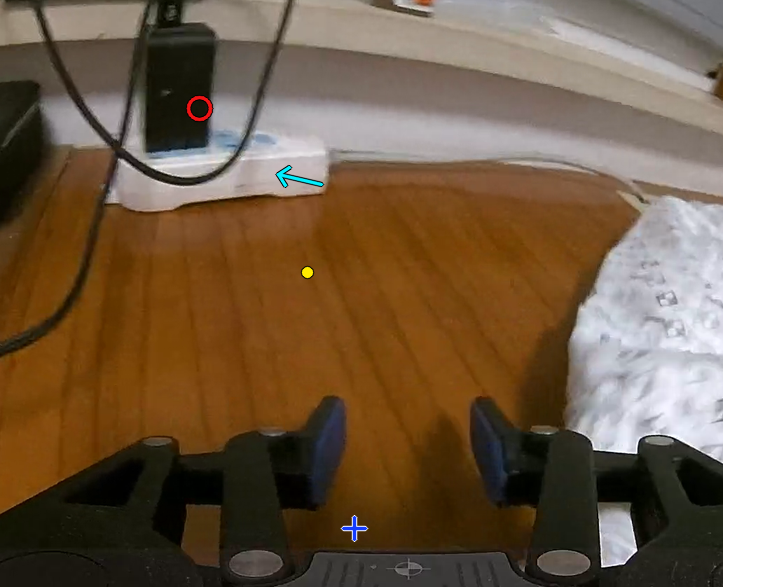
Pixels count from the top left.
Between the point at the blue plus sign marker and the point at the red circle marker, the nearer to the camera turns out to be the point at the blue plus sign marker.
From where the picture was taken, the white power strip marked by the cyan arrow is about 29.3 centimeters away.
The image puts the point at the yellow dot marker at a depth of 24.9 centimeters.
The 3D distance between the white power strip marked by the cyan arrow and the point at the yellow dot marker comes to 7.6 centimeters.
